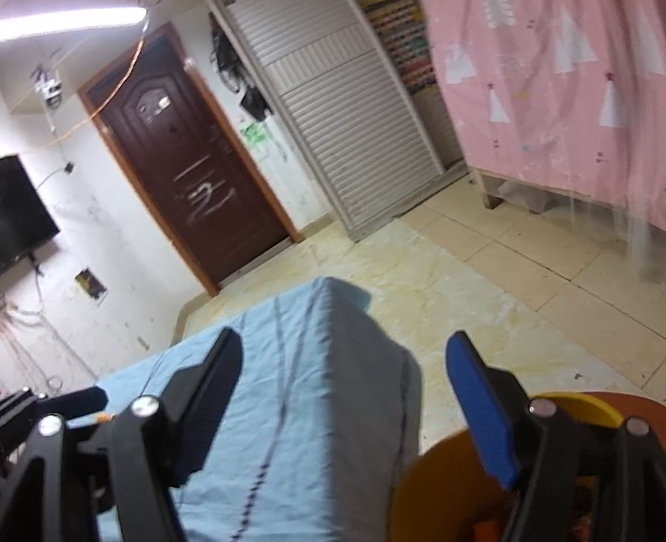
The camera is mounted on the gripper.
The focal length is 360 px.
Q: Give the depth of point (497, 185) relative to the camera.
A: 1.68 m.
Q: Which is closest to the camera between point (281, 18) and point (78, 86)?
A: Point (281, 18).
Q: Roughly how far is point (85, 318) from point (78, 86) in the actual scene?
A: 1.78 m.
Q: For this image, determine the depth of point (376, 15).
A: 1.79 m.
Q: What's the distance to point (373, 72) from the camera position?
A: 1.89 m.
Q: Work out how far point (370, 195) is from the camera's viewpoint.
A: 2.18 m.
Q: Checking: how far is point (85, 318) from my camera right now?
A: 1.57 m.
